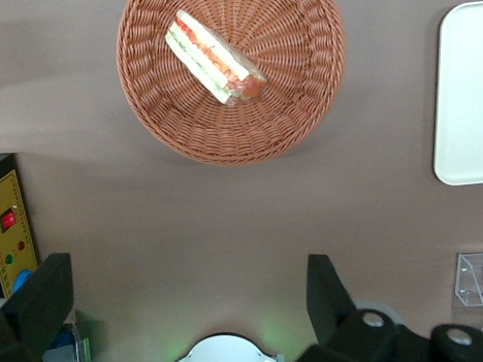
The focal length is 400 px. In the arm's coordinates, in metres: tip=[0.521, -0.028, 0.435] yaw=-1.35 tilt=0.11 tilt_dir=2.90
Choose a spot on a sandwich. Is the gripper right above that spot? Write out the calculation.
Sandwich: pixel (214, 58)
Going straight down, the gripper lands at: (226, 89)
Error right in the picture ≈ -0.011 m
Error up in the picture ≈ 0.055 m
Picture right, in the arm's axes = (cos(yaw), sin(yaw)) = (cos(-1.35), sin(-1.35)) = (0.219, -0.976)
Picture up, in the arm's axes = (-sin(yaw), cos(yaw)) = (0.976, 0.219)
Move = error right * picture right + error up * picture up = -0.011 * (0.219, -0.976) + 0.055 * (0.976, 0.219) = (0.051, 0.023) m
Target = tip + move = (0.521, -0.028) + (0.051, 0.023) = (0.572, -0.005) m
Distance to move = sqrt(0.051^2 + 0.023^2) = 0.056 m
Lined up (within 0.02 m)? 0.056 >= 0.02, so no
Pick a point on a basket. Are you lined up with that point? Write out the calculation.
Basket: pixel (302, 101)
Going straight down, the gripper lands at: (226, 89)
Error right in the picture ≈ 0.106 m
Error up in the picture ≈ -0.012 m
Picture right, in the arm's axes = (cos(yaw), sin(yaw)) = (cos(-1.35), sin(-1.35)) = (0.219, -0.976)
Picture up, in the arm's axes = (-sin(yaw), cos(yaw)) = (0.976, 0.219)
Move = error right * picture right + error up * picture up = 0.106 * (0.219, -0.976) + (-0.012) * (0.976, 0.219) = (0.012, -0.106) m
Target = tip + move = (0.521, -0.028) + (0.012, -0.106) = (0.533, -0.134) m
Distance to move = sqrt(0.012^2 + (-0.106)^2) = 0.107 m
Lined up (within 0.02 m)? 0.107 >= 0.02, so no
